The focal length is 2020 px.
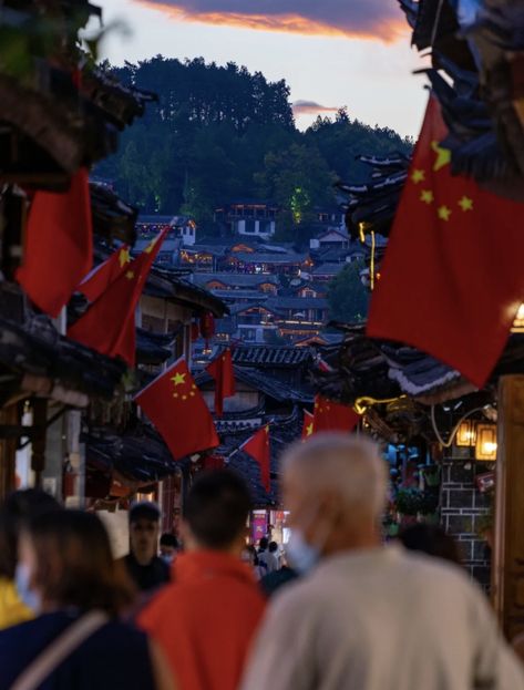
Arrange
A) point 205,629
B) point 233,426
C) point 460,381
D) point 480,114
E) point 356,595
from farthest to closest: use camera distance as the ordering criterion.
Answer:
point 233,426 > point 460,381 > point 480,114 > point 205,629 > point 356,595

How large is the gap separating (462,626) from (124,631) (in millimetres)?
1127

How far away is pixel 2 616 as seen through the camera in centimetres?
835

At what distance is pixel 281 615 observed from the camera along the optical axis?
222 inches

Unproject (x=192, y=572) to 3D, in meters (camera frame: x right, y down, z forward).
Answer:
(-0.27, 0.88, 7.86)

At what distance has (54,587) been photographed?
21.8 feet

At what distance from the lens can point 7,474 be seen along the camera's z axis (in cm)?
1989

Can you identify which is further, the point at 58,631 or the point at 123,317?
the point at 123,317

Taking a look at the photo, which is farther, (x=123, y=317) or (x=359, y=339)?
(x=359, y=339)

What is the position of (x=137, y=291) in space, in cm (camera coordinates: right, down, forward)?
(-127, -54, 2064)

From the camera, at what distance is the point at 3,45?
898 centimetres

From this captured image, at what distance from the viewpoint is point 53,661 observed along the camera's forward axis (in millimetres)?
6281

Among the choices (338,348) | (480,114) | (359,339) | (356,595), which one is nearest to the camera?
(356,595)

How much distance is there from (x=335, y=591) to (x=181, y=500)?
4649 cm

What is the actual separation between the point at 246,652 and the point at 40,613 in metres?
1.46

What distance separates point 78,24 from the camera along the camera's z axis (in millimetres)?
12469

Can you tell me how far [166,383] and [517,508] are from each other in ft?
42.8

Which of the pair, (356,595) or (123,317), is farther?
(123,317)

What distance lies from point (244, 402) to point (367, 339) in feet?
164

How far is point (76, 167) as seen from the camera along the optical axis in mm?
12352

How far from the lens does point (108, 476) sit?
31.6m

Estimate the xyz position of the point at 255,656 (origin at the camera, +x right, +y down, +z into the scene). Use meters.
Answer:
(-0.02, 0.90, 5.82)

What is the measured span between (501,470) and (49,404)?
6355mm
